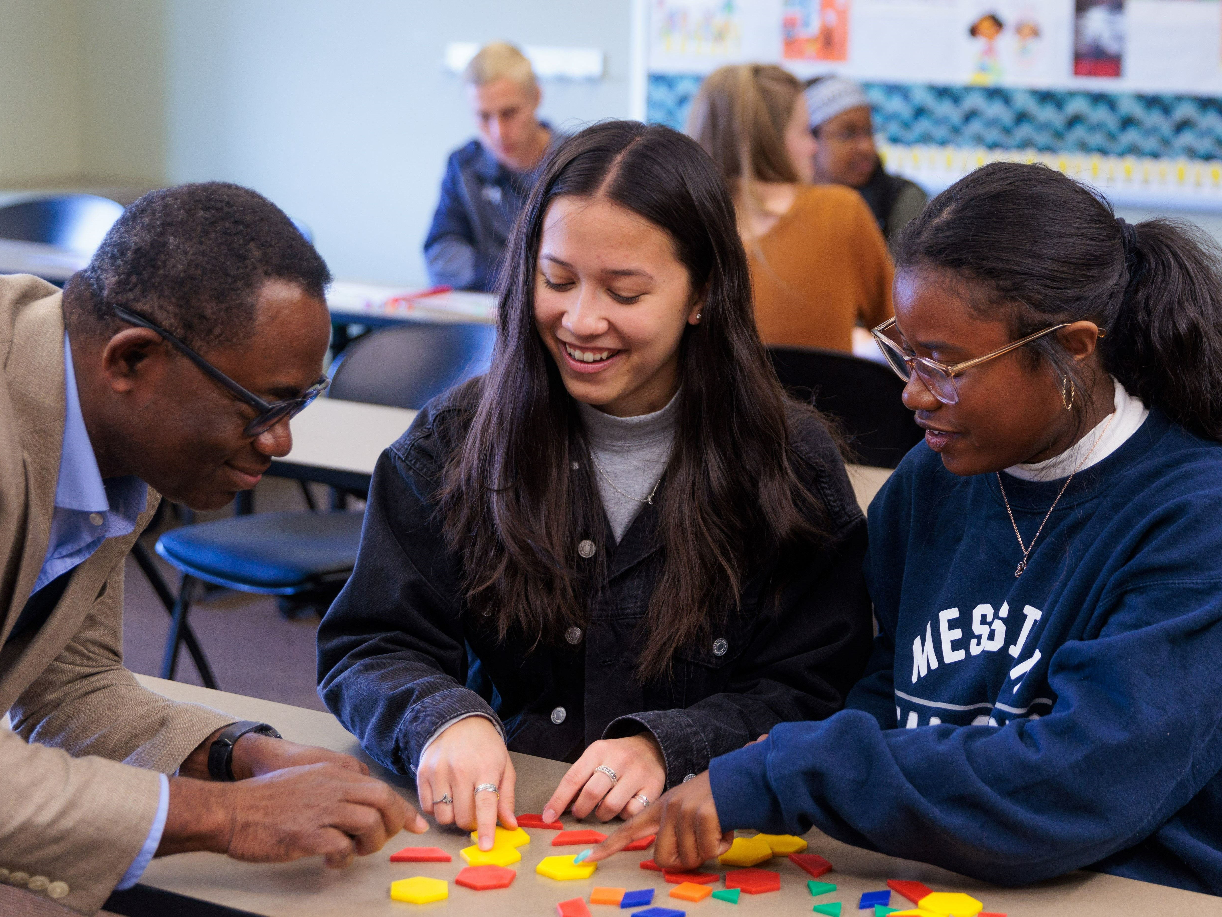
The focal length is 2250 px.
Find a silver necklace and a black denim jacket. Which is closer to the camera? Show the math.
Silver necklace: pixel (1049, 509), depth ≈ 163.8 cm
Black denim jacket: pixel (589, 678), depth ≈ 180.7 cm
Compare the depths: 163.8 < 180.7
Closer to the camera: silver necklace
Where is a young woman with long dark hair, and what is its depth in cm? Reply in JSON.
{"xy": [603, 519], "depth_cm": 181.0}
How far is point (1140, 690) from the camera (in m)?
1.472
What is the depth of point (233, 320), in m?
1.448
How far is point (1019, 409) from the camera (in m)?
1.589
